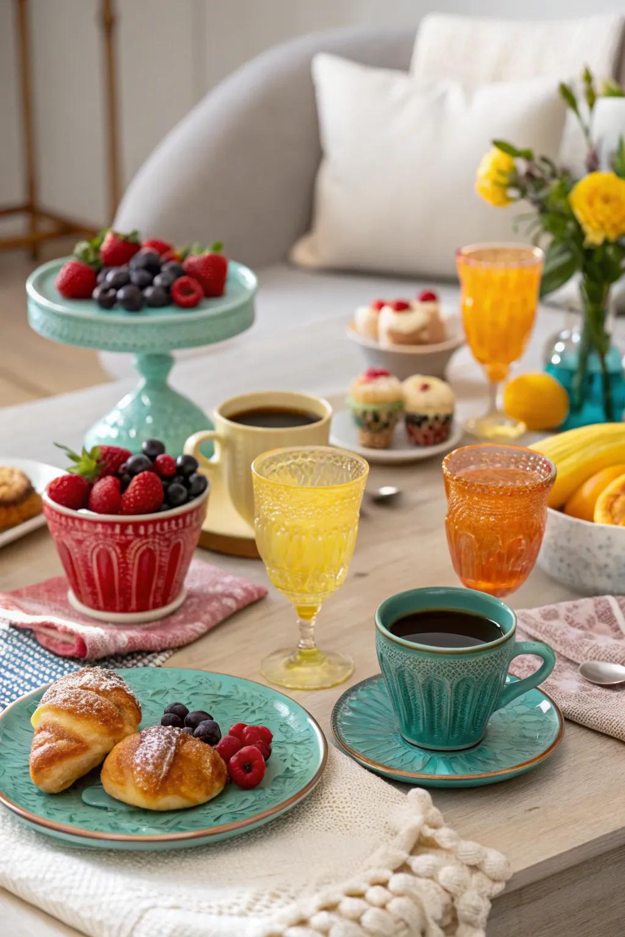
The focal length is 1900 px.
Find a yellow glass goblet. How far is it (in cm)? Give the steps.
Pixel: (306, 547)
Edge pixels: (304, 688), (308, 446)
Span in pixels = √((308 - 304)² + (688 - 446)²) = 242 px
Real span ≈ 17.0 cm
Depth = focal length × real span / span in pixels = 1900 × 17.0 / 242 = 133.5 cm
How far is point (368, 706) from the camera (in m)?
1.293
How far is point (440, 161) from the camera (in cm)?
270.2
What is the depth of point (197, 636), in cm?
140.9
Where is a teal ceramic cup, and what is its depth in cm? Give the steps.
Pixel: (451, 674)
Edge pixels: (383, 674), (554, 662)
Span in pixels = √((554 - 383)² + (674 - 662)²) = 171 px
Real span ≈ 11.1 cm
Depth = focal length × real span / span in pixels = 1900 × 11.1 / 171 = 123.3 cm
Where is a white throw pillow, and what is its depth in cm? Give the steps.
Pixel: (414, 166)
Edge pixels: (292, 248), (553, 85)
Span in pixels = √((553 - 292)² + (248 - 85)²) = 308 px
Real span ≈ 44.3 cm
Depth = focal length × real span / span in pixels = 1900 × 44.3 / 308 = 273.3 cm
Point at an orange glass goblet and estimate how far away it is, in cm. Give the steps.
Pixel: (498, 319)
Edge pixels: (495, 438), (500, 244)
Span in pixels = √((500 - 495)² + (438 - 244)²) = 194 px
Real span ≈ 18.3 cm
Depth = focal length × real span / span in pixels = 1900 × 18.3 / 194 = 179.2 cm
